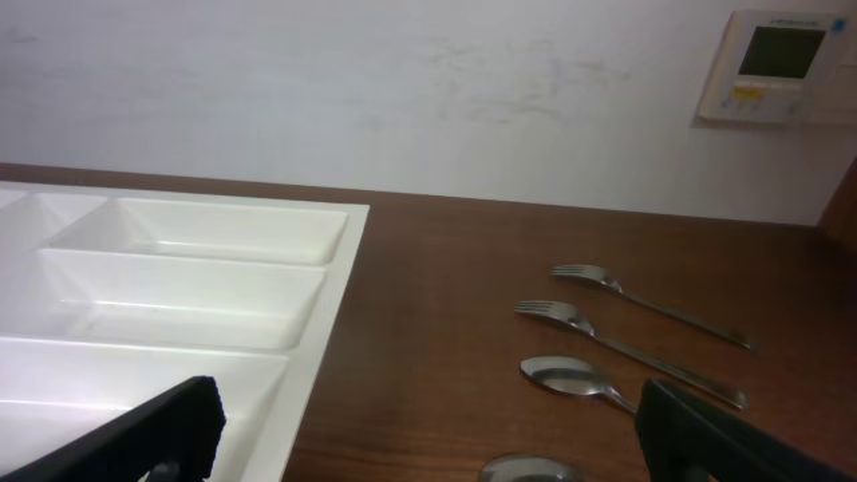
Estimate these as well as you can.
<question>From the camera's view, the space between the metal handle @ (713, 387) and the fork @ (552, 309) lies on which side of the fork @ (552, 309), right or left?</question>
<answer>right</answer>
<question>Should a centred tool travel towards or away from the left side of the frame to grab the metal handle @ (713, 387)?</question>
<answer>away from</answer>
